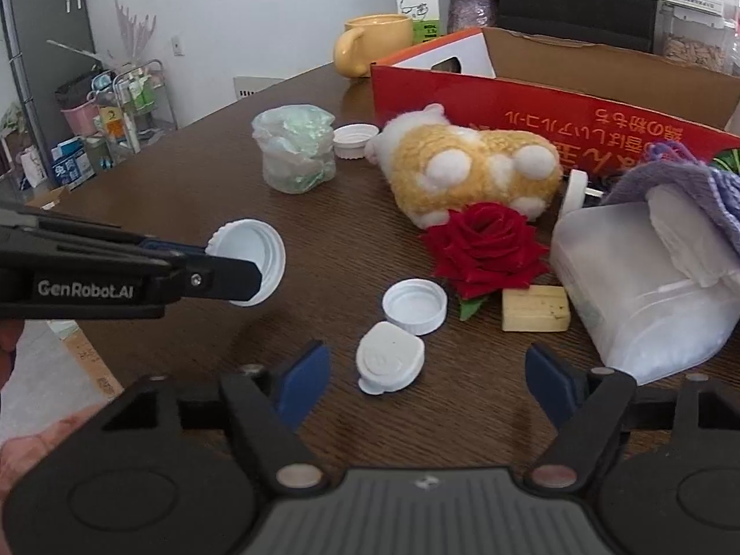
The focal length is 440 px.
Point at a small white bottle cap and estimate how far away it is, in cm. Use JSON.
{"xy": [390, 355], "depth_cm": 17.4}
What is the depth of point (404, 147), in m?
0.242
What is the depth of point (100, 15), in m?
1.612
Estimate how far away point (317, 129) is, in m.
0.291
